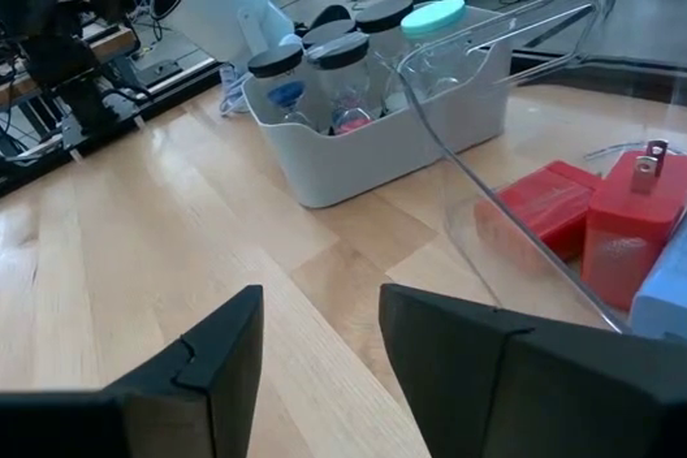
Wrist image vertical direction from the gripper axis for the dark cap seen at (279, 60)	up
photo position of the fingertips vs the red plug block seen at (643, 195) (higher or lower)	lower
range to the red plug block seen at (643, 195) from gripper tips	0.152 metres
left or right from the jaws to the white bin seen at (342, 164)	right
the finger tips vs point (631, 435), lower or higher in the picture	higher
